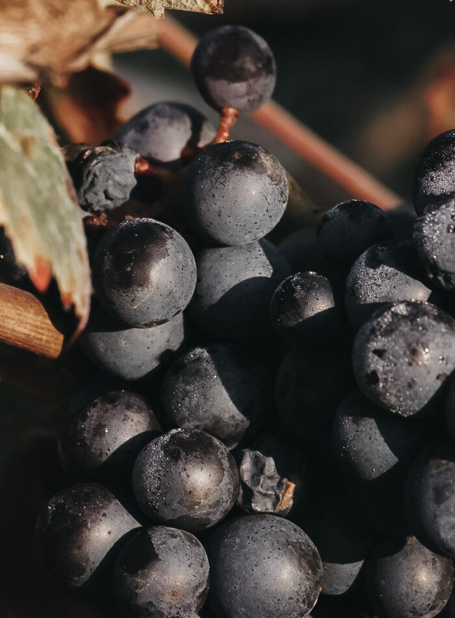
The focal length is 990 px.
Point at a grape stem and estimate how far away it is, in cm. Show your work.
Location: (292, 131)
Opposite edges: (158, 26), (392, 207)
Span in the image = √((392 − 158)² + (207 − 26)²) = 296 px
Physical span ≈ 4.8 cm
Distance = focal length × physical span / span in the image = 990 × 4.8 / 296 = 16.1 cm
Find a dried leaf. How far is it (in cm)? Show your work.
Location: (88, 105)
Opposite edges: (52, 118), (129, 88)
Span in the image = √((129 − 52)² + (118 − 88)²) = 83 px
Physical span ≈ 1.2 cm
Distance = focal length × physical span / span in the image = 990 × 1.2 / 83 = 14.3 cm
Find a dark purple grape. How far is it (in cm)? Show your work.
Location: (143, 272)
Opposite edges: (130, 220), (157, 324)
Span in the image = √((157 − 130)² + (324 − 220)²) = 107 px
Physical span ≈ 1.2 cm
Distance = focal length × physical span / span in the image = 990 × 1.2 / 107 = 11.1 cm
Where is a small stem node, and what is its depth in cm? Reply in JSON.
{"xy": [225, 124], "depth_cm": 13.0}
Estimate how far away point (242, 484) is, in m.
0.112
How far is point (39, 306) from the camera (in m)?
0.114
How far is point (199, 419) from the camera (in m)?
0.113
